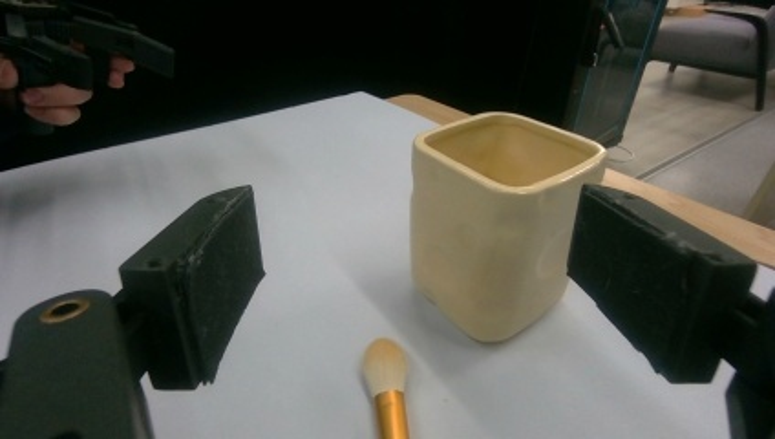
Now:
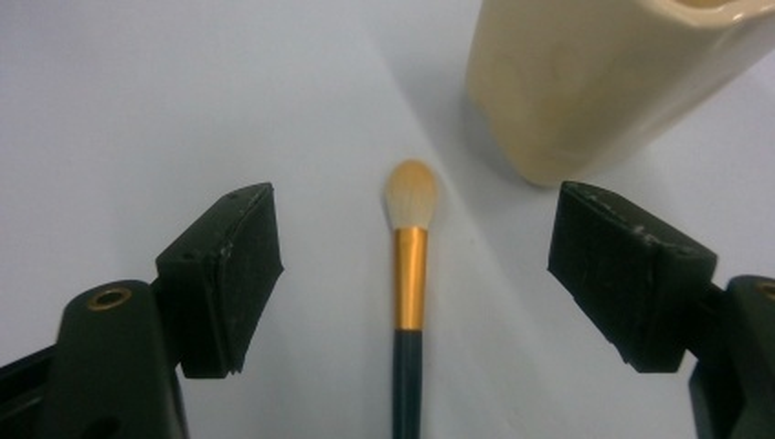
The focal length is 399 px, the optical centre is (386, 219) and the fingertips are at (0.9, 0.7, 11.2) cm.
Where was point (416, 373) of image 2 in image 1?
out of view
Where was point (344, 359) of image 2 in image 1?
out of view
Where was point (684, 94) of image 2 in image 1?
[550, 243]
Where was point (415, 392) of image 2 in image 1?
out of view
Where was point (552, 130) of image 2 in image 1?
[478, 286]
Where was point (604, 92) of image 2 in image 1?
[497, 247]
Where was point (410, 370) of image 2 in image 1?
out of view
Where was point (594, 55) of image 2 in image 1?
[482, 224]
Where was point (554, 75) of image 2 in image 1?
[465, 246]
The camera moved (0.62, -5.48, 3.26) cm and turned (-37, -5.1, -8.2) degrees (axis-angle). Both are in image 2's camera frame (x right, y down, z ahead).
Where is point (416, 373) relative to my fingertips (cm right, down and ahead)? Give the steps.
Same point in image 1: out of view, so can't triangulate
Depth by eye ≈ 16.5 cm
Right of the camera = (x - centre x) × depth / focal length = (416 - 386) × 16.5 / 399 = 1.2 cm
Down from the camera = (y - centre y) × depth / focal length = (373 - 219) × 16.5 / 399 = 6.4 cm
Offset = (right, down, depth) - fingertips = (1.2, 6.4, 16.5) - (0.9, 0.7, 11.2) = (0.3, 5.7, 5.3) cm
Between the fingers? no
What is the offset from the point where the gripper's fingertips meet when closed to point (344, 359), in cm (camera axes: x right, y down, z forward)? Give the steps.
Same point in image 1: out of view, so can't triangulate
Depth by eye ≈ 17.5 cm
Right of the camera = (x - centre x) × depth / focal length = (344 - 386) × 17.5 / 399 = -1.8 cm
Down from the camera = (y - centre y) × depth / focal length = (359 - 219) × 17.5 / 399 = 6.1 cm
Offset = (right, down, depth) - fingertips = (-1.8, 6.1, 17.5) - (0.9, 0.7, 11.2) = (-2.7, 5.4, 6.3) cm
Between the fingers? no
